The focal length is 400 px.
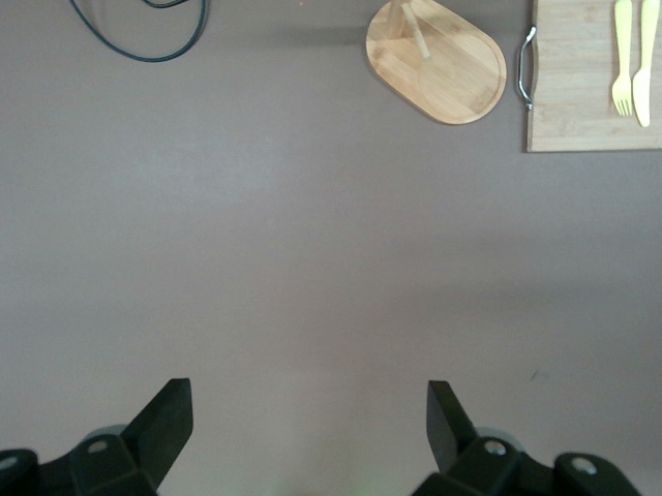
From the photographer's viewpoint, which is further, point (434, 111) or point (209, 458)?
point (209, 458)

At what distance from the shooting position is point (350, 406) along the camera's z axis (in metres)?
0.669

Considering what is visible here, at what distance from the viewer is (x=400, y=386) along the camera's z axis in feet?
2.171

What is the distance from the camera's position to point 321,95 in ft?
1.986

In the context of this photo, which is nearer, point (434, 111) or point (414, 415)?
point (434, 111)

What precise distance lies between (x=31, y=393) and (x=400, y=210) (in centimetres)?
70.2

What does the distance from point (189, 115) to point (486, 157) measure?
46.0cm

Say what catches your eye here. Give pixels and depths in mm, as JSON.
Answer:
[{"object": "table", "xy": [310, 403], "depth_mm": 671}]

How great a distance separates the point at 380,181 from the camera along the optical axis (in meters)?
0.619

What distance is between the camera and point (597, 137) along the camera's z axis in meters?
0.585

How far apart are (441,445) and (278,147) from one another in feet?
1.802

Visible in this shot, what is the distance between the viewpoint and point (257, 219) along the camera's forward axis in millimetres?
634

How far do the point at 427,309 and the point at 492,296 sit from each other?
10.5 cm

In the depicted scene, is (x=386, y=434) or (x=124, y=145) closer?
(x=124, y=145)

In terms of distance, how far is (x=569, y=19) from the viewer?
563 mm

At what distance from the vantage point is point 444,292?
2.095 ft

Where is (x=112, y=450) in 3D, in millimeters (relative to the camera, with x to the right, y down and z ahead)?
(-57, 51, 103)

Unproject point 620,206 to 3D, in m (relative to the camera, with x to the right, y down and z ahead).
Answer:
(0.439, -0.071, 0.611)
